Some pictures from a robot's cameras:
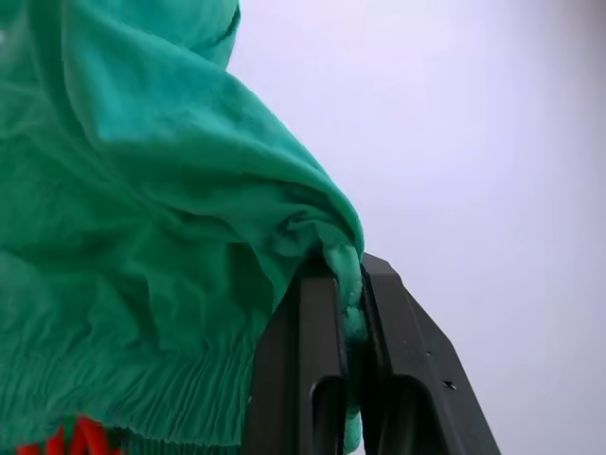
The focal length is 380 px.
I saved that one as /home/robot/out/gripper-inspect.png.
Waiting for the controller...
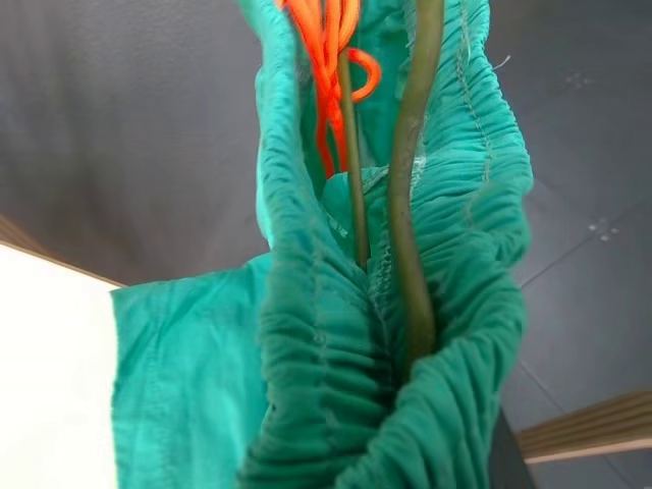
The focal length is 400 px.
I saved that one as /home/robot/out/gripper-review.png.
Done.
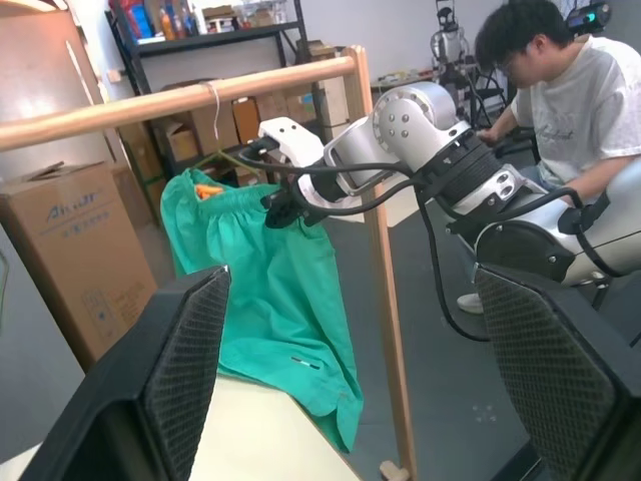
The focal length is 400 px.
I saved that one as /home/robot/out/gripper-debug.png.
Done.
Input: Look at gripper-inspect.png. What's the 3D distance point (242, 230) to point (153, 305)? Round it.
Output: approximately 0.04 meters
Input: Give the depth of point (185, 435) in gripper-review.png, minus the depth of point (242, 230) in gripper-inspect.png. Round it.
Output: 0.02 meters
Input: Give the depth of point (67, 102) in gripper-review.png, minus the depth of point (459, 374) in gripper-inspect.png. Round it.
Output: 0.49 meters
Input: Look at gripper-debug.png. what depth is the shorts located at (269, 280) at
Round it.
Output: approximately 0.47 meters
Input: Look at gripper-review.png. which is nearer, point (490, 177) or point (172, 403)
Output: point (490, 177)
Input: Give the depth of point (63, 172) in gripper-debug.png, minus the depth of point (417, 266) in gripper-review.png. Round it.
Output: 0.97 meters
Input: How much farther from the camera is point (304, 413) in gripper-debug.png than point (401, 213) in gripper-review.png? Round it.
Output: 0.31 meters
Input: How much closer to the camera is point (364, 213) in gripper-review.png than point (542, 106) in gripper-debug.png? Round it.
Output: 1.19 meters
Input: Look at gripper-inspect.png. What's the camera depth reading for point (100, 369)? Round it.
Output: approximately 0.10 meters
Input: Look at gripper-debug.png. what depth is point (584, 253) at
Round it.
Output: approximately 0.29 meters
